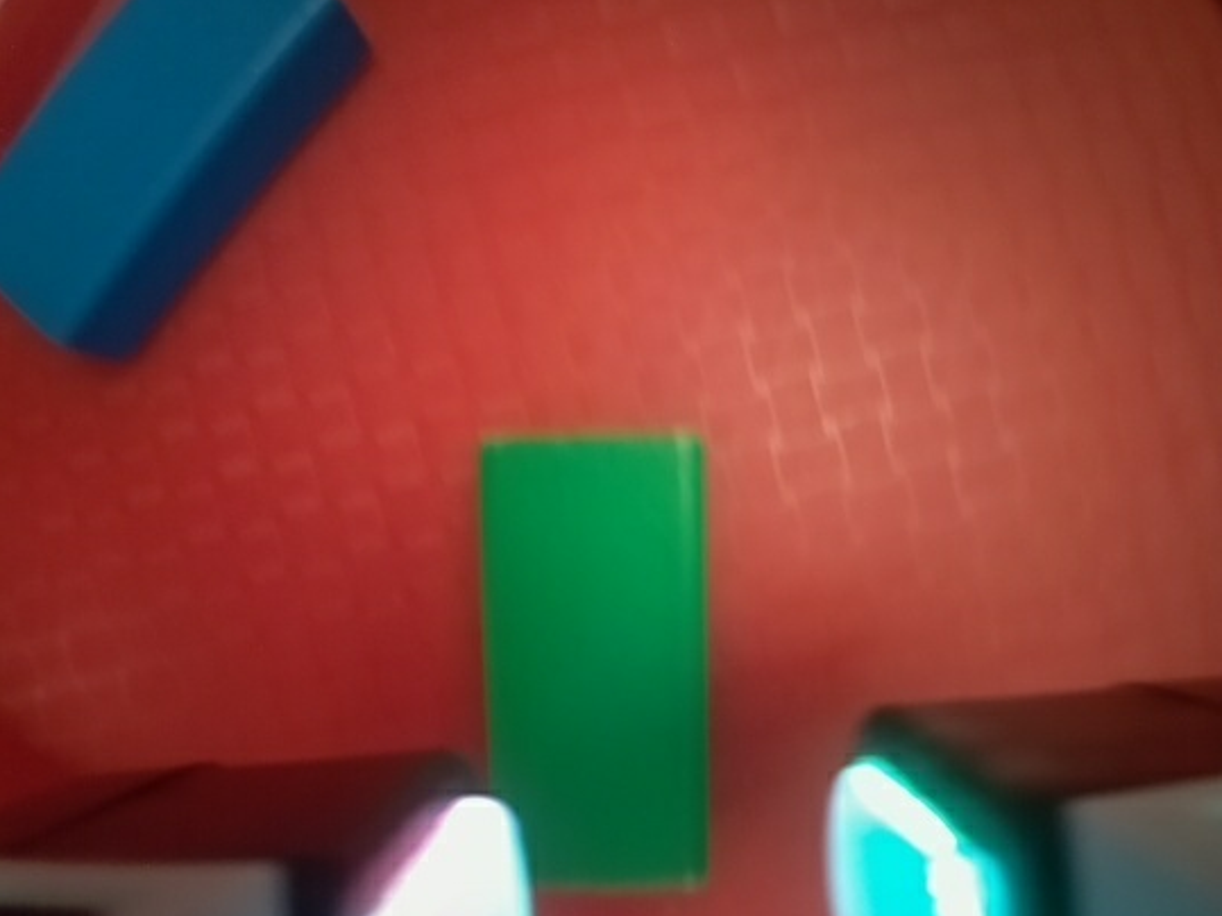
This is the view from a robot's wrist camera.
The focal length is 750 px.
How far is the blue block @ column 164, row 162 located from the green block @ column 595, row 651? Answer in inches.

3.6 in

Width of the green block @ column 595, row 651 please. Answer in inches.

1.2 in

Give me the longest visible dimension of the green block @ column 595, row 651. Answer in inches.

2.5 in

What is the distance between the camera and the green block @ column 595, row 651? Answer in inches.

4.1 in

